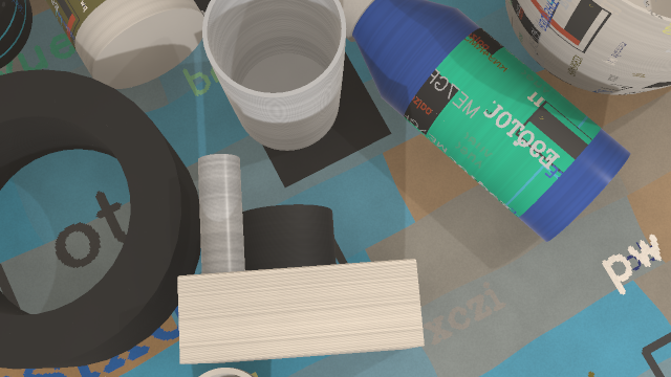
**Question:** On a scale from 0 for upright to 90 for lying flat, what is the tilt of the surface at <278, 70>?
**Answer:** about 90°

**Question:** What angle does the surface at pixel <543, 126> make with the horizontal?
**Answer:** about 3°

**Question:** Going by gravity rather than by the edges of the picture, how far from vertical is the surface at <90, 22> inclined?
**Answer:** about 57°

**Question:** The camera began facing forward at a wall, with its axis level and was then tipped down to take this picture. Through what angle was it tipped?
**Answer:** about 77°

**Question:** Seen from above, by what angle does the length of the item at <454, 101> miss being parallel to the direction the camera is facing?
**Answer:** about 47°

